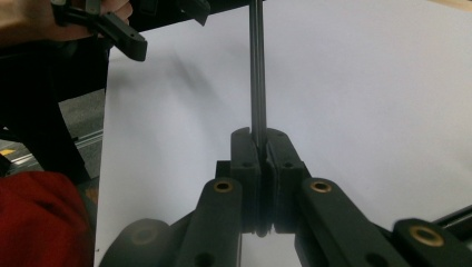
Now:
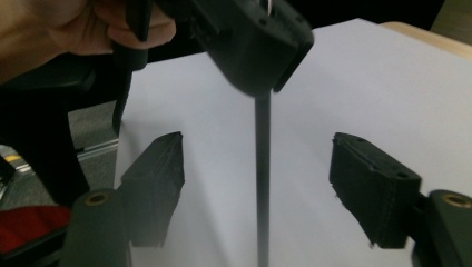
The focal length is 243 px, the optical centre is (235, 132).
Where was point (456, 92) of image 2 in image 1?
[434, 36]
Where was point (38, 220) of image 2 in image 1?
[34, 183]
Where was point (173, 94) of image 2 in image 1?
[158, 59]
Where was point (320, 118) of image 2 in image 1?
[302, 68]
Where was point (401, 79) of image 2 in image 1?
[381, 29]
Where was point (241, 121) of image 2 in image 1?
[225, 77]
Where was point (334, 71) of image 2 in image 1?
[316, 27]
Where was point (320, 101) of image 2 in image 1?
[302, 54]
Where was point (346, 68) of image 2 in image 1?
[328, 23]
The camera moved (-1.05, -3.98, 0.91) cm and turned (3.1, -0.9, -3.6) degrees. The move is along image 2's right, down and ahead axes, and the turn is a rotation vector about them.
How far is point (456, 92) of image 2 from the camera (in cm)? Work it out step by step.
In image 1: (434, 36)
Lens distortion: small
Without the rotation = (434, 36) rotated by (-3.1, 0.9, 3.6) degrees = (442, 62)
Disparity in y = 62 - 92 = -30 px
Pixels from centre = 62 - 132 = -70 px
Depth = (focal length * move down - pixels from centre * move ahead) / disparity = (243 * (-3.98) - (-70) * 0.91) / (-30) = (-967.14 - (-63.7)) / (-30) = -903.44 / (-30) = 30.1 cm
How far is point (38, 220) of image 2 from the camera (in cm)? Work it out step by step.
In image 1: (34, 183)
Lens distortion: small
Without the rotation = (34, 183) rotated by (-3.1, 0.9, 3.6) degrees = (35, 183)
Disparity in y = 183 - 220 = -37 px
Pixels from centre = 183 - 132 = 51 px
Depth = (focal length * move down - pixels from centre * move ahead) / disparity = (243 * (-3.98) - 51 * 0.91) / (-37) = (-967.14 - 46.41) / (-37) = -1013.55 / (-37) = 27.4 cm
